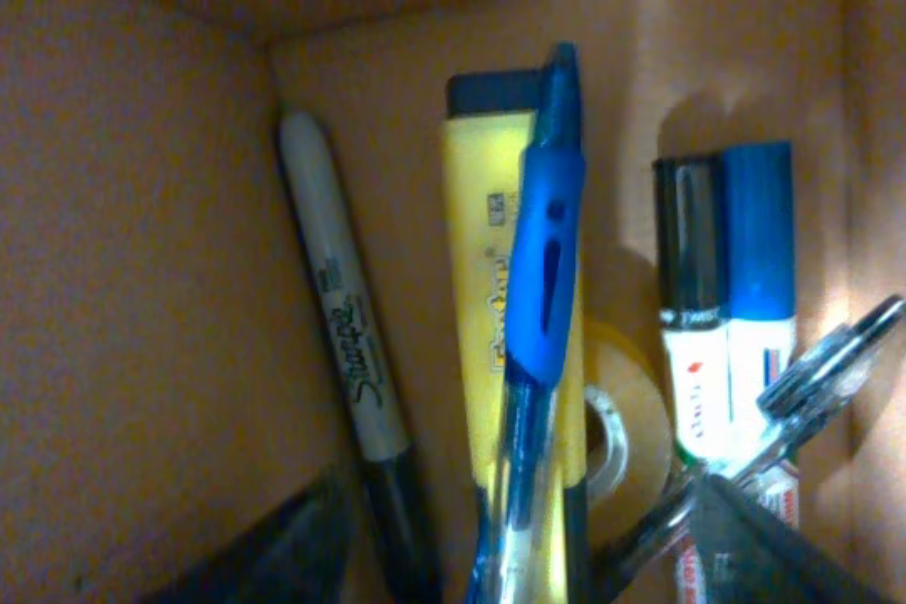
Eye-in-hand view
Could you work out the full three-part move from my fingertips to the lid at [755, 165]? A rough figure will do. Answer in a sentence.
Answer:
Measured from the fingertips in the gripper frame, the lid at [755, 165] lies 5 cm to the right, 5 cm up and 4 cm forward.
